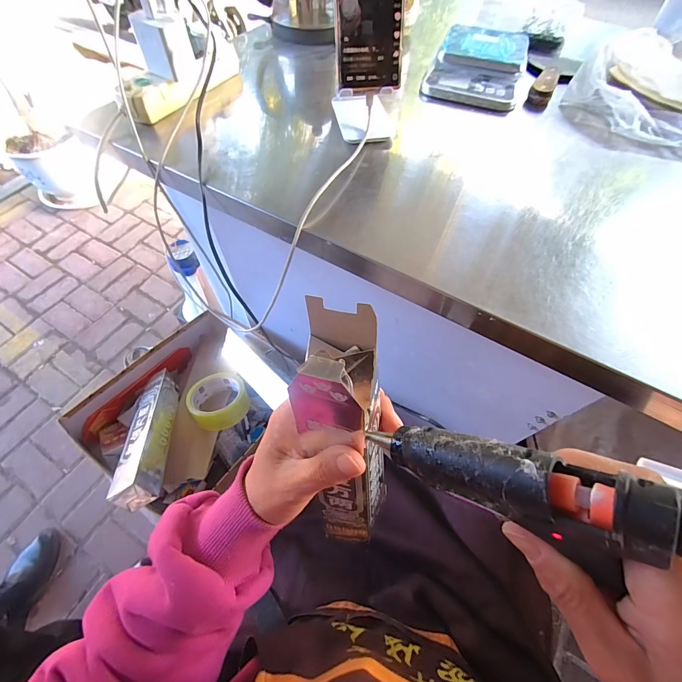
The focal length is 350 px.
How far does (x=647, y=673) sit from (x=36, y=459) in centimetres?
132.8

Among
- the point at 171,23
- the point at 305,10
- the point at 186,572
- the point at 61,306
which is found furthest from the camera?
the point at 61,306

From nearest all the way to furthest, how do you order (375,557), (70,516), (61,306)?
1. (375,557)
2. (70,516)
3. (61,306)

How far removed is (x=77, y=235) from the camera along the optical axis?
4.527 ft

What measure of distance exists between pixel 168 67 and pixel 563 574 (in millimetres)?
582

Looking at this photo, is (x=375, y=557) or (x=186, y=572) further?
(x=375, y=557)

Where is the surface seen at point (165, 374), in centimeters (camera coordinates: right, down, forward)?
(-28.9, 5.6, 57.1)

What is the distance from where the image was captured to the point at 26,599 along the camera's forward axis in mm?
822

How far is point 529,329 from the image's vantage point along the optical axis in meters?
0.293

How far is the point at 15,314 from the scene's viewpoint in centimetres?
119.2

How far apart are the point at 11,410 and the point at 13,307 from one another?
0.391 metres

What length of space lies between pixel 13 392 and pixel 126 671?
122.9 cm

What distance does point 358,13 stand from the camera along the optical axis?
0.359 metres

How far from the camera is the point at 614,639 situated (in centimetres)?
13.5

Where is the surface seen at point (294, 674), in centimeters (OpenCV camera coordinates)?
(-3.6, 25.3, 26.2)

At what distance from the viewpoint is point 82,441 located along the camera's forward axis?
531mm

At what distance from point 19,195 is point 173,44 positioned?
1589mm

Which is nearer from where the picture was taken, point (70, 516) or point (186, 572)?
point (186, 572)

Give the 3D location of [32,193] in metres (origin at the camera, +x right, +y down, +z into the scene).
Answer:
(-1.294, -0.620, 1.451)

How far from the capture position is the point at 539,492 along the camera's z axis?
4.65 inches

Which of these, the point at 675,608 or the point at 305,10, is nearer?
the point at 675,608

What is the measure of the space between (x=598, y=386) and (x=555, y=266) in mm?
119

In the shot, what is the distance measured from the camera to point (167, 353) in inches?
23.94
